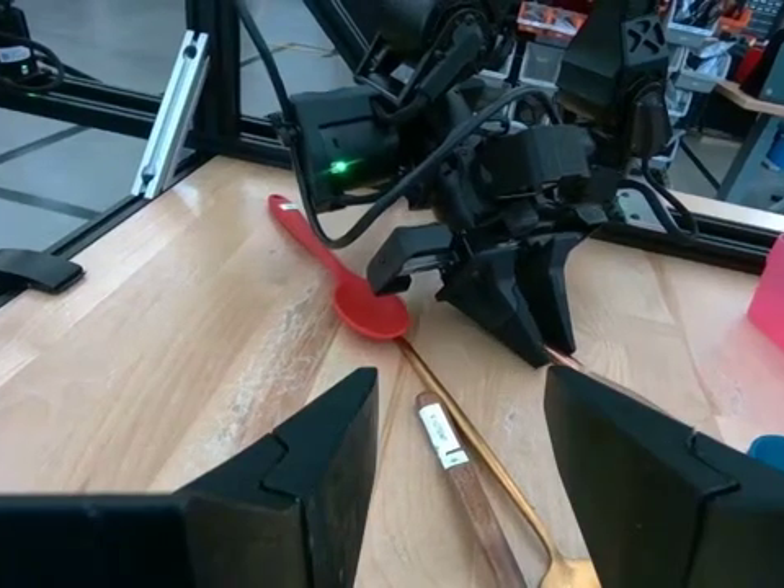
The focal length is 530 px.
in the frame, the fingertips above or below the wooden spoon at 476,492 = Above
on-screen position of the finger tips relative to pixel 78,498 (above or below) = Above
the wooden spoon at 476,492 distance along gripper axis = 104 millimeters
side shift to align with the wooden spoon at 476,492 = Right: 20 millimeters
